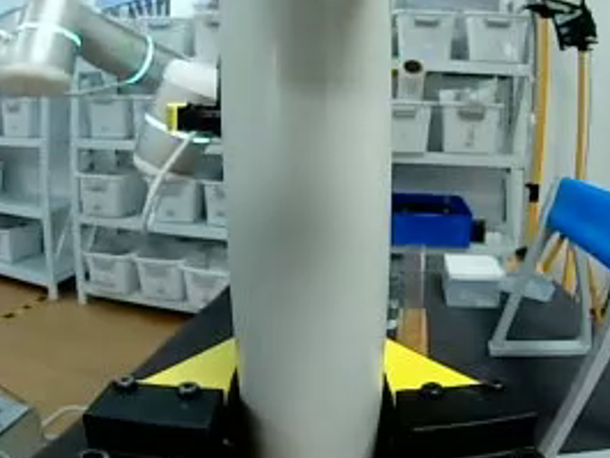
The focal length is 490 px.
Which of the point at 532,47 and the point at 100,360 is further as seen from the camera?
the point at 100,360

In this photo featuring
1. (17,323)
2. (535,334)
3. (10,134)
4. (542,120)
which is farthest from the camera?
(10,134)

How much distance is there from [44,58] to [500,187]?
2430 mm

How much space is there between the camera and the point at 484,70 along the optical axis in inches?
78.28

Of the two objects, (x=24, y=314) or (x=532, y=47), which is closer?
(x=532, y=47)

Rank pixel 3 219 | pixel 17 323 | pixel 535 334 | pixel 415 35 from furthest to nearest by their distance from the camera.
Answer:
pixel 3 219 → pixel 17 323 → pixel 415 35 → pixel 535 334

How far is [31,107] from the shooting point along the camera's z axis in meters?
2.503

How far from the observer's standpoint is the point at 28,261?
2.912m

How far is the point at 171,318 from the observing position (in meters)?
2.584

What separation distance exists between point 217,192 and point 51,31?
1.727 m

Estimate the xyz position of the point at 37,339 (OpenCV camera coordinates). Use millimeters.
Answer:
(-1342, 596, 2157)

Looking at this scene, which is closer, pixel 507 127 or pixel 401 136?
pixel 401 136

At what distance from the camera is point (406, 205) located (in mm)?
2541

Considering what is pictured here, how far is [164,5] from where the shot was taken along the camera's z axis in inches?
107.33

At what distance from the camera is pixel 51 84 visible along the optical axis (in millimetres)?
704

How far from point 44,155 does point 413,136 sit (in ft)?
6.616

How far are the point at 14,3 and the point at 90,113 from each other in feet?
5.108

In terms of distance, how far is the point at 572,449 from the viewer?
0.426 metres

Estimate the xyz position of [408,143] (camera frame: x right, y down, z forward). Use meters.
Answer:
(0.452, -0.367, 2.065)

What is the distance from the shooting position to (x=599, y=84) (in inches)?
91.05

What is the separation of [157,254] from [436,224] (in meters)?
1.509

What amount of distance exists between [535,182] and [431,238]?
525 mm

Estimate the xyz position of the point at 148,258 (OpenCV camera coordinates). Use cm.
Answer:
(-81.7, 16.9, 245.7)
